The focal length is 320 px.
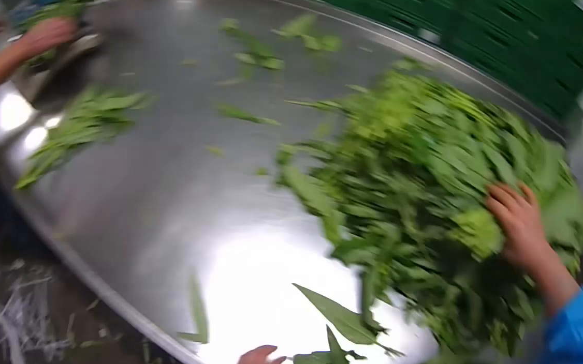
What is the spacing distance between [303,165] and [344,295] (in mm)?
288

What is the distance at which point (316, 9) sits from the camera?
3.330 ft

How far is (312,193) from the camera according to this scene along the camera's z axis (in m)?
0.66

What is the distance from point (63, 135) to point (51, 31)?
0.29 m

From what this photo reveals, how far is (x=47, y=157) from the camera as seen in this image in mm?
629

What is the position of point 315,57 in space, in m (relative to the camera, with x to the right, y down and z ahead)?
(0.081, -0.365, 0.894)

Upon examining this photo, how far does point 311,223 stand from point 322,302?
0.17 m

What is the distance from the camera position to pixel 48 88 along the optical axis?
30.53 inches

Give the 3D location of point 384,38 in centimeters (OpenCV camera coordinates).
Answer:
(32.7, -46.5, 95.0)

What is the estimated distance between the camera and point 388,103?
1.761 ft

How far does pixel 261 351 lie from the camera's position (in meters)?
0.48

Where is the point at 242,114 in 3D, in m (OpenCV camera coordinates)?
(-0.118, -0.165, 0.755)

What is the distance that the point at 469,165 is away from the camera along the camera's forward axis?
0.47 meters

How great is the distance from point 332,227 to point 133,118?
0.55 m

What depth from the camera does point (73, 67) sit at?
0.79 m

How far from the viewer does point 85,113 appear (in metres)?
0.72
